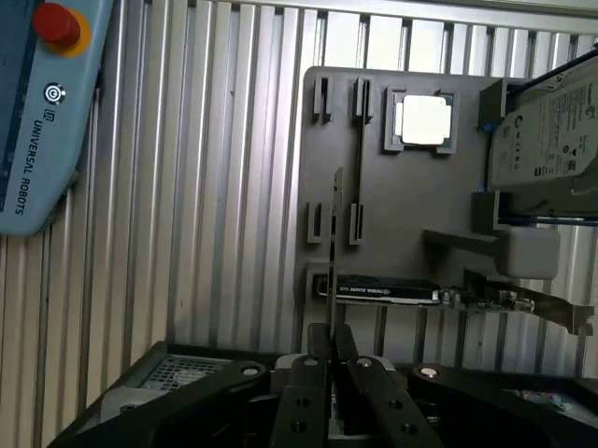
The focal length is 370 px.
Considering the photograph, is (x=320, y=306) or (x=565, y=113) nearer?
(x=565, y=113)

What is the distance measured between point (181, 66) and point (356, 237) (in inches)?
8.78

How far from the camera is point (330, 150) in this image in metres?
0.335

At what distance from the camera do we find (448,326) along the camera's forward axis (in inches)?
13.94

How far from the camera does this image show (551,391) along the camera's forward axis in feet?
1.096

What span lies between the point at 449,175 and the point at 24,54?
1.219ft

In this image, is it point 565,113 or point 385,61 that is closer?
point 565,113

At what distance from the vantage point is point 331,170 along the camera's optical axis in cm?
33.5

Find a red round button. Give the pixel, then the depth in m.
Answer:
(57, 25), 0.270 m

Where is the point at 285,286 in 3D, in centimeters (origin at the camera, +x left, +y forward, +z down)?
(1.2, 34.6, 5.4)

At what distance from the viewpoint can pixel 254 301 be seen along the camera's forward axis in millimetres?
345

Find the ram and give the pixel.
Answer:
(333,280)

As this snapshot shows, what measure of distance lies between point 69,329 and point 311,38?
13.86 inches

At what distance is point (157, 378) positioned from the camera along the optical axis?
0.956 ft

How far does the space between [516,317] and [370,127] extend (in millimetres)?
232

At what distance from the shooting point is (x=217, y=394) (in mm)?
90

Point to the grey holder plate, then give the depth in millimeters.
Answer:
(411,201), 337 millimeters

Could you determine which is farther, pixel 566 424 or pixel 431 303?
pixel 431 303

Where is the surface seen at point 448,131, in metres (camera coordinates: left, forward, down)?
(-0.133, 0.324, -0.086)

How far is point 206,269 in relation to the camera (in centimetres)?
34.2

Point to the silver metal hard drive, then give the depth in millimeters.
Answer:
[551, 131], 255 millimeters
